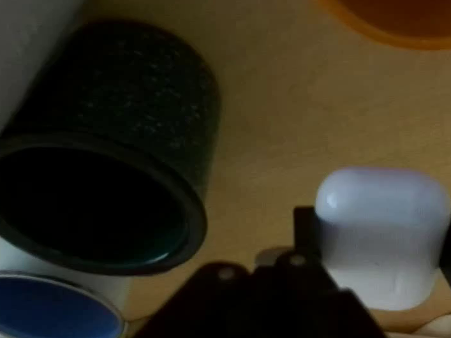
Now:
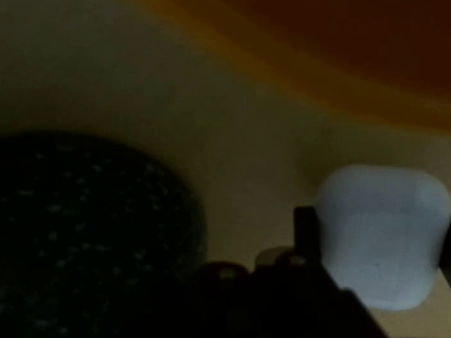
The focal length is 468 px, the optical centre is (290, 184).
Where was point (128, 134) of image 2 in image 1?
[191, 40]
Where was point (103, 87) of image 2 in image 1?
[188, 7]
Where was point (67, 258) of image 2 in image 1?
[158, 92]
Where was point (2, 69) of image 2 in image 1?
out of view
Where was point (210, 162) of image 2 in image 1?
[233, 74]
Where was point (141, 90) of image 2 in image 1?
[210, 15]
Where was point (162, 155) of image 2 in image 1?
[206, 61]
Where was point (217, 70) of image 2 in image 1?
[258, 15]
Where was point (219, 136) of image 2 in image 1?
[245, 57]
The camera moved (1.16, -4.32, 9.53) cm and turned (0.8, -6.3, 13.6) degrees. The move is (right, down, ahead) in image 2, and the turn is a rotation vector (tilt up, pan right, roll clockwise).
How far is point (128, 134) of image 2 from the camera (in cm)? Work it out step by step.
Same point in image 1: (191, 40)
Lens distortion: small
Without the rotation = (191, 40) rotated by (-0.8, 6.3, -13.6) degrees = (214, 71)
Parallax in x = 214 - 128 = 86 px
Pixels from centre = 214 - 290 = -76 px
Depth = (focal length * move right - pixels from centre * move ahead) / parallax = (468 * 1.16 - (-76) * 9.53) / 86 = (542.88 - (-724.28)) / 86 = 1267.16 / 86 = 14.7 cm
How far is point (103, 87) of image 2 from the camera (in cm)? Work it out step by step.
Same point in image 1: (188, 7)
Lens distortion: small
Without the rotation = (188, 7) rotated by (-0.8, 6.3, -13.6) degrees = (204, 40)
Parallax in x = 204 - 103 = 101 px
Pixels from centre = 204 - 290 = -86 px
Depth = (focal length * move right - pixels from centre * move ahead) / parallax = (468 * 1.16 - (-86) * 9.53) / 101 = (542.88 - (-819.58)) / 101 = 1362.46 / 101 = 13.5 cm
